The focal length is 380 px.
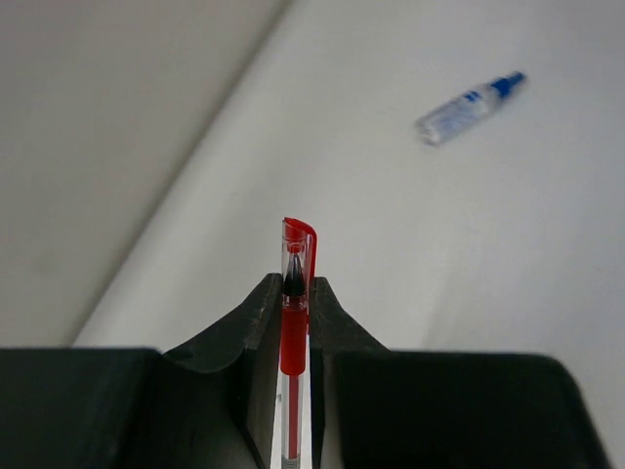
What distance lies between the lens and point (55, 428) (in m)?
0.030

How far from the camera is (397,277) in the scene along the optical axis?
37.7 cm

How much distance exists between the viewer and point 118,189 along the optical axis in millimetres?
427

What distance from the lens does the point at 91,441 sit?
1.16 inches

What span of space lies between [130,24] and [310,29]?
0.889 ft

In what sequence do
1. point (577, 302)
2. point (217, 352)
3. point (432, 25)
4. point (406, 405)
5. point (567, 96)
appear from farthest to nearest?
point (432, 25)
point (567, 96)
point (577, 302)
point (217, 352)
point (406, 405)

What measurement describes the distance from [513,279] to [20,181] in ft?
1.485

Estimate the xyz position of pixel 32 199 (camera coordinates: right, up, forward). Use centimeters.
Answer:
(-25.5, 3.8, 34.8)

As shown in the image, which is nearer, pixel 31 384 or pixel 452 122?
pixel 31 384

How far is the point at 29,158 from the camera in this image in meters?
0.336

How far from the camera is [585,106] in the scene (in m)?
0.399

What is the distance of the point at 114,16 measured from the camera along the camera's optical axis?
365mm

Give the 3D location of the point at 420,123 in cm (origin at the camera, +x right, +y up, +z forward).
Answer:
(12.2, 12.7, 41.4)

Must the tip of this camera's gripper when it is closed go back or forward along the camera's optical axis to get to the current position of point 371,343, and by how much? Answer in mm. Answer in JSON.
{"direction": "back", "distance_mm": 65}

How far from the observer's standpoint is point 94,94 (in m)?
0.370

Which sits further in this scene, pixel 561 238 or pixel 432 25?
pixel 432 25

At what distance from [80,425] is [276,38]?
62.8 centimetres

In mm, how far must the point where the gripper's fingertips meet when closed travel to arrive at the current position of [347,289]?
241

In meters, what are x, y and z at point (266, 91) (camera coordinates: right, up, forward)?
(-0.059, 0.207, 0.529)

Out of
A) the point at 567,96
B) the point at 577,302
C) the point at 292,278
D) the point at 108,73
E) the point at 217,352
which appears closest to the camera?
the point at 217,352

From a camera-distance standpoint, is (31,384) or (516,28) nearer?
(31,384)

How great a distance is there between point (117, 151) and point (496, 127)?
415 mm

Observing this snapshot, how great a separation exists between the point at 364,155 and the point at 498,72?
0.613 ft

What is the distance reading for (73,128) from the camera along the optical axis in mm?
362

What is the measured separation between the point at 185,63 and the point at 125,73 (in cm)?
8.7

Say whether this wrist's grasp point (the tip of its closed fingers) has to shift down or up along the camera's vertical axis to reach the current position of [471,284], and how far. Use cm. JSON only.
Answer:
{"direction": "down", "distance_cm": 2.4}

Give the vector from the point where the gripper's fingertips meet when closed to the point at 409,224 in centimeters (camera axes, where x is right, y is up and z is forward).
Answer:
(11.0, 3.4, 24.6)
